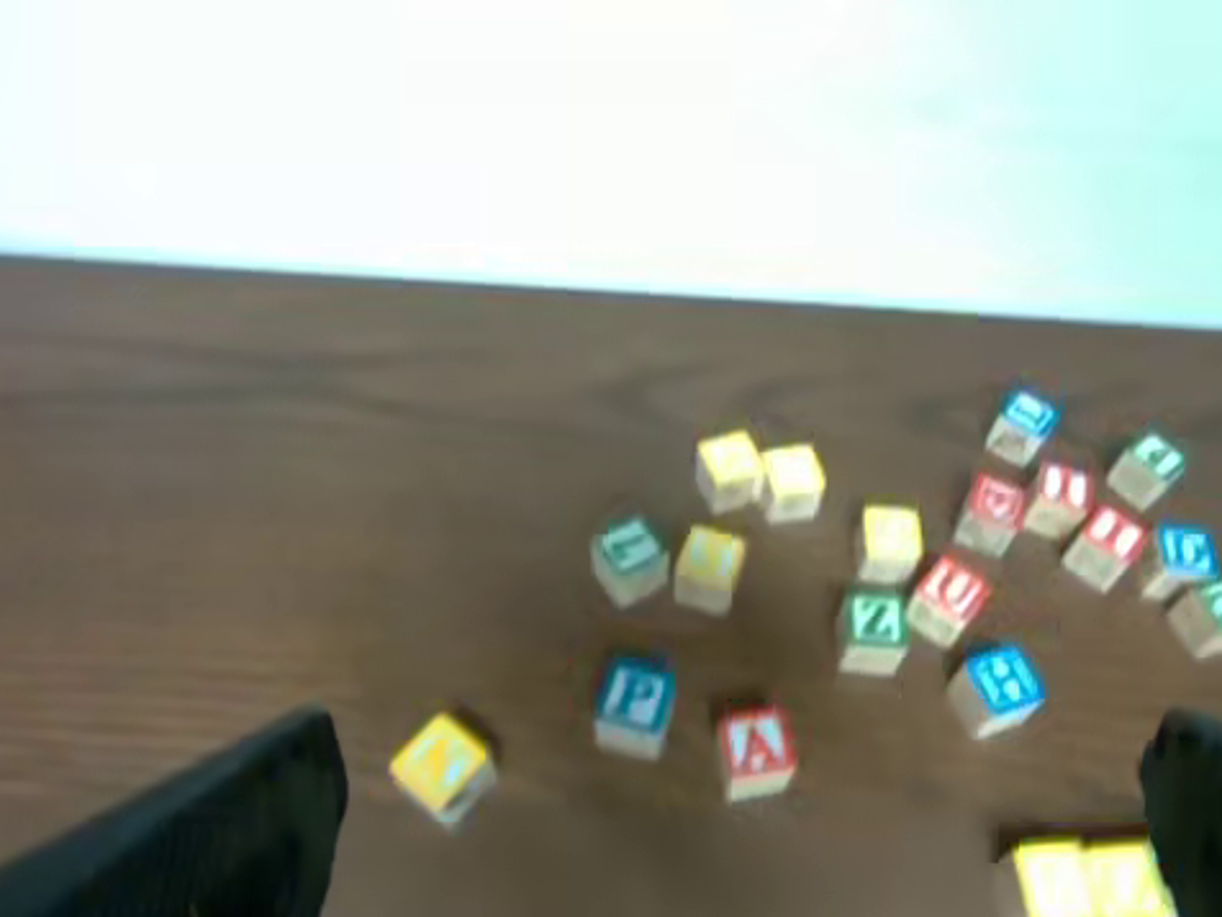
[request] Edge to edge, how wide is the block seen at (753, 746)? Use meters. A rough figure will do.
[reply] About 0.03 m
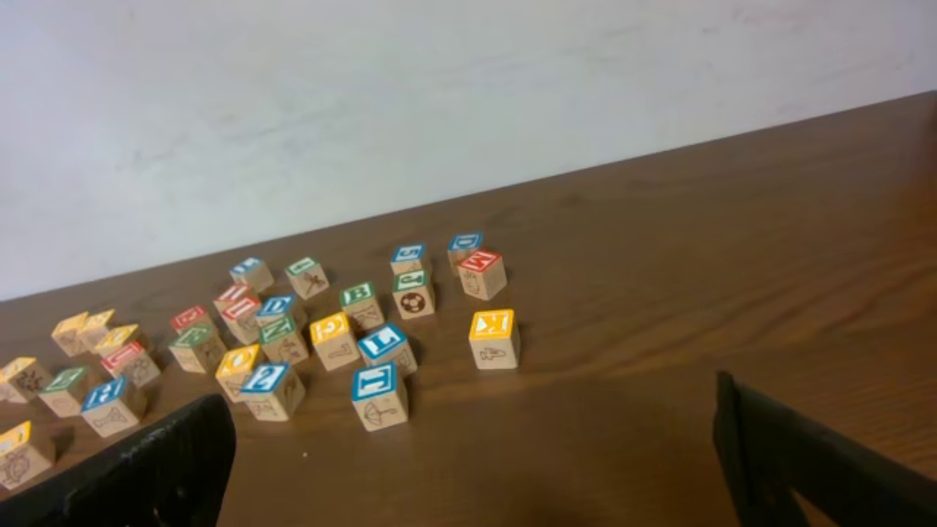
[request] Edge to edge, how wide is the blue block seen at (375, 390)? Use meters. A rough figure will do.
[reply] About 0.03 m
